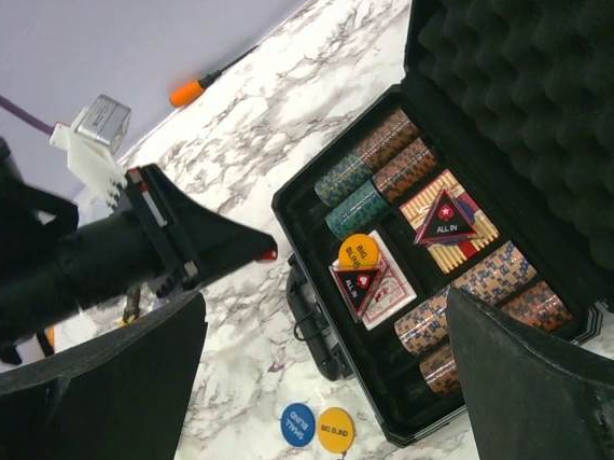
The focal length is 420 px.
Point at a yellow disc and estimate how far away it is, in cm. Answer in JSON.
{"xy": [334, 426], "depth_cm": 47.2}
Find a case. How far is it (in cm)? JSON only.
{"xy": [538, 92], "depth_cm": 32.2}
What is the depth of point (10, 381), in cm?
7.5
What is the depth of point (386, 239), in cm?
46.2
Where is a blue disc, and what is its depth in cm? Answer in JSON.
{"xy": [298, 424], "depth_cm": 49.5}
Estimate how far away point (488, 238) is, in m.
0.40
